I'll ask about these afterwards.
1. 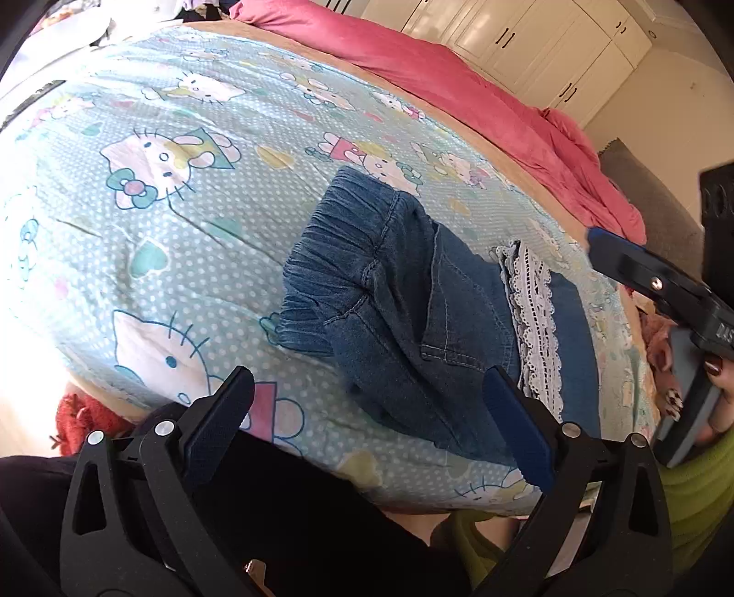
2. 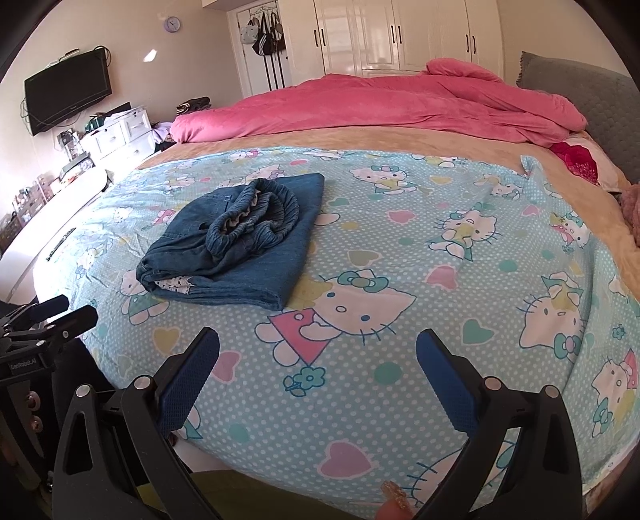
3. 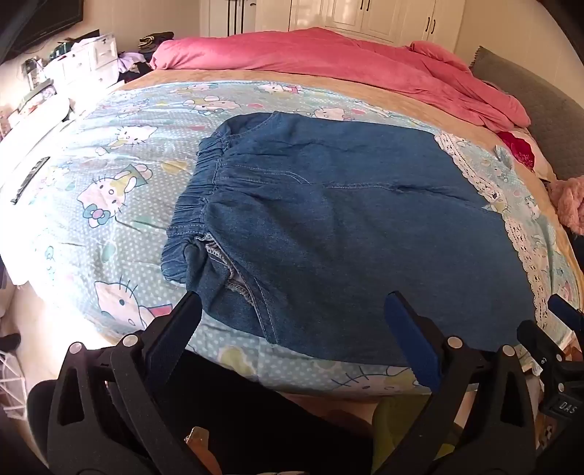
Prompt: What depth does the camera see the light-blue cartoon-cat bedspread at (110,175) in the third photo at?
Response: Depth: 9.2 inches.

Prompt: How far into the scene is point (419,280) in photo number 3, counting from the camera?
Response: About 6.9 inches.

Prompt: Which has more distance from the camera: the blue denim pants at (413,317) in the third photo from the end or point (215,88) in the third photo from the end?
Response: I think point (215,88) in the third photo from the end.

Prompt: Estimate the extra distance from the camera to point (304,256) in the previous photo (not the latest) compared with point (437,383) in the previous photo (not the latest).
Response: I'd say 6.1 inches.

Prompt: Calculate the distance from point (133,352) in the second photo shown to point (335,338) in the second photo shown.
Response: roughly 8.2 inches

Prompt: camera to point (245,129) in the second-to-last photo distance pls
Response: Maybe 29.6 inches.

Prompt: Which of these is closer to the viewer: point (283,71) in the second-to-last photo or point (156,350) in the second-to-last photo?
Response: The closer one is point (156,350) in the second-to-last photo.

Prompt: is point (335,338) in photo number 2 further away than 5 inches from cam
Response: Yes

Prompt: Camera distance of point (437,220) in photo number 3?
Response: Maybe 8.6 inches.

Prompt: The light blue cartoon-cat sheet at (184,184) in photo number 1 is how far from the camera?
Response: Approximately 6.1 inches.

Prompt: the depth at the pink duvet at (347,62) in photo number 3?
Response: That's 23.4 inches.

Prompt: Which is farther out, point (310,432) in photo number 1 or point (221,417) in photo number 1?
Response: Farther: point (310,432) in photo number 1

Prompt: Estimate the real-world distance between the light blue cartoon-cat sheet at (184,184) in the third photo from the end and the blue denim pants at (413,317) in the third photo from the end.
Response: Straight line: 6.8 inches.

